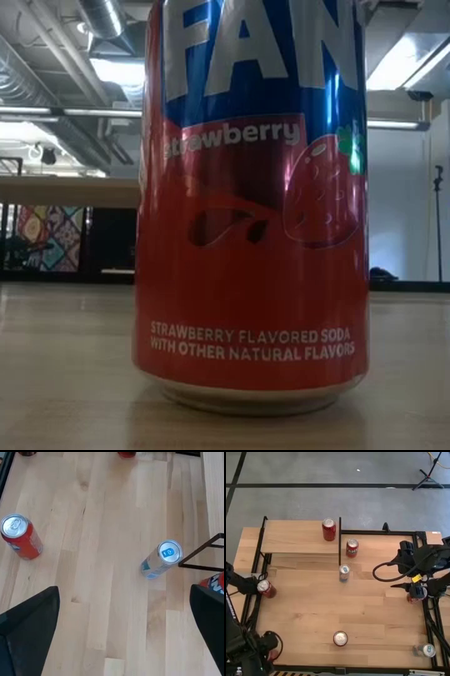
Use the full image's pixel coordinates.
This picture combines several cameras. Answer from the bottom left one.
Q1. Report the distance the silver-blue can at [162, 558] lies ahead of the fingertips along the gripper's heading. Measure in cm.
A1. 28.6

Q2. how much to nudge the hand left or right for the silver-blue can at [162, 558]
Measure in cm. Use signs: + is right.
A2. +10.0

